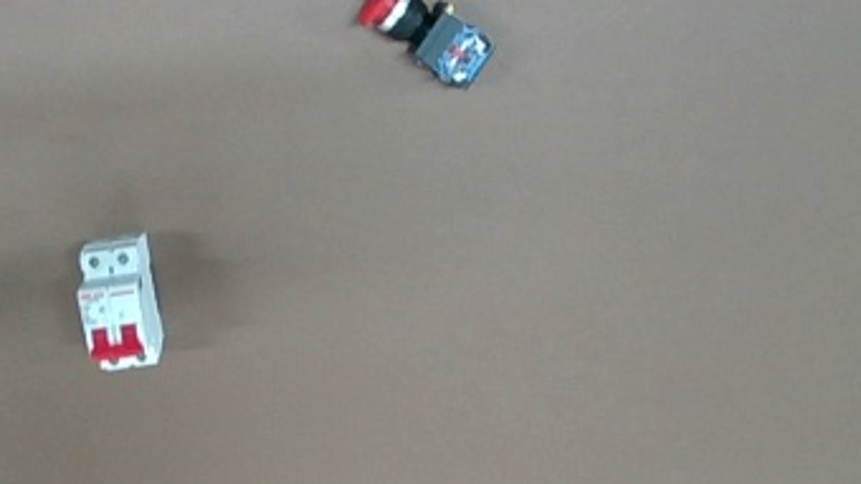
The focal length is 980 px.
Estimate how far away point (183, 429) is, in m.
0.660
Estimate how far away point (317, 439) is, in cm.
66.3
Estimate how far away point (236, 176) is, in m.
0.625
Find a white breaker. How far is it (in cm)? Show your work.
Location: (117, 305)
Opposite edges: (107, 239), (130, 366)
Size in the image = √((130 − 107)² + (366 − 239)²) = 129 px
Real size ≈ 7.9 cm
Depth = focal length × real size ÷ size in the image = 980 × 7.9 ÷ 129 = 60.0 cm
